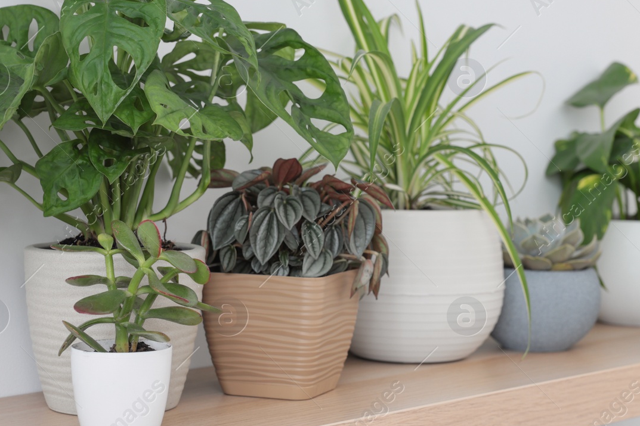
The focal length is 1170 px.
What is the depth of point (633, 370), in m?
1.18
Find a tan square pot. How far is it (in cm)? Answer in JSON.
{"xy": [279, 333], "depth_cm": 98.2}
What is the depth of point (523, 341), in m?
1.24
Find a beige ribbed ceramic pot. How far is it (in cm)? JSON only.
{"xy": [59, 308], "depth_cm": 92.0}
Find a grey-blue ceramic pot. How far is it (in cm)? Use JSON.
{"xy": [548, 310], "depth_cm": 122.9}
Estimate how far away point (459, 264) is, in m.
1.16
